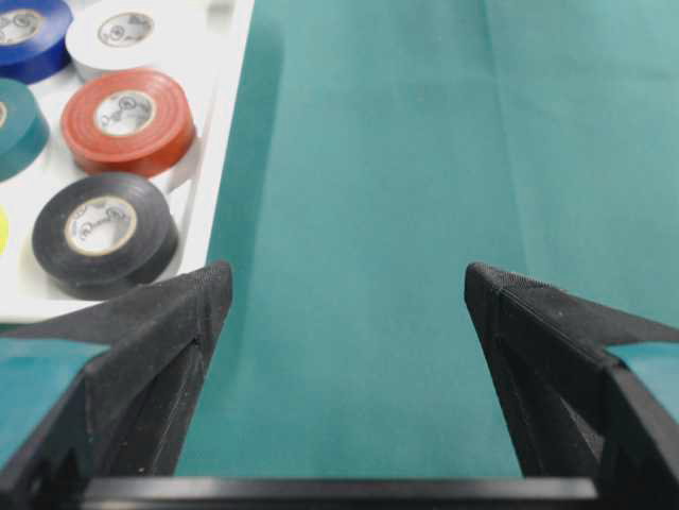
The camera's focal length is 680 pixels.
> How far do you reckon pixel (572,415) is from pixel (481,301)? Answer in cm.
3.6
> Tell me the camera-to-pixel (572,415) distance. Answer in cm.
12.7
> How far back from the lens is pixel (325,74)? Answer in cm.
43.8
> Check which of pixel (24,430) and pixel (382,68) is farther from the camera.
pixel (382,68)
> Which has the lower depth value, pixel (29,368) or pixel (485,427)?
pixel (29,368)
